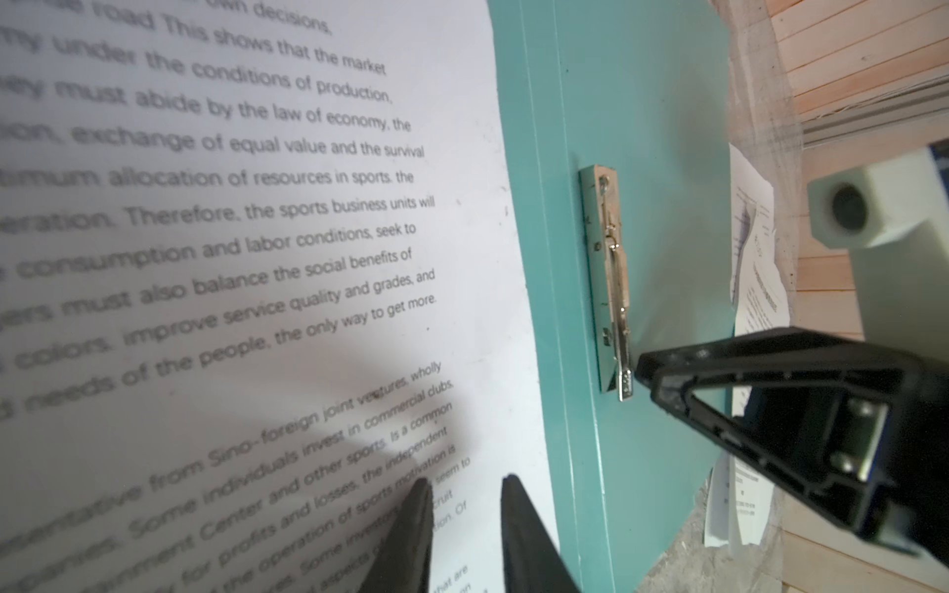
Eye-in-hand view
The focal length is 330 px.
Input: If a laser pointer held at the metal clip put its dot on the page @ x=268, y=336, in which direction across the image was it shining, right or left?
Output: Left.
Input: If I tell you to grab whichever is farther left in the image, which do you take, the metal clip or the page?
Output: The page.
Input: If they were matching objects, which would take up more pixels in this wrist-camera shot, the page or the metal clip?
Output: The page.
Input: If a flash went off at the camera, which object would its light reach first, the metal clip or the page?
Output: The page.
